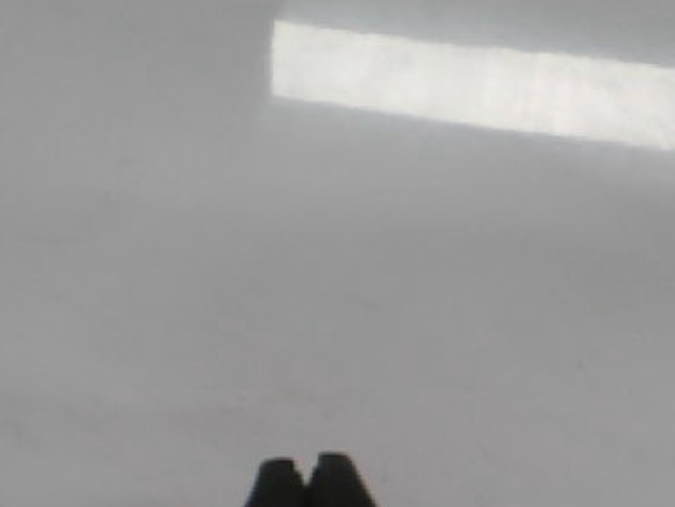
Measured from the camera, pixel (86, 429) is 17 cm away.
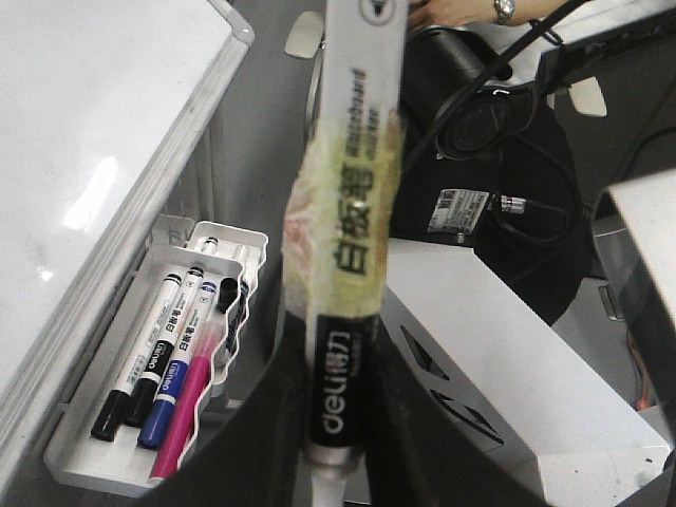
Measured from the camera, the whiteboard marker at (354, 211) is 10 cm away.
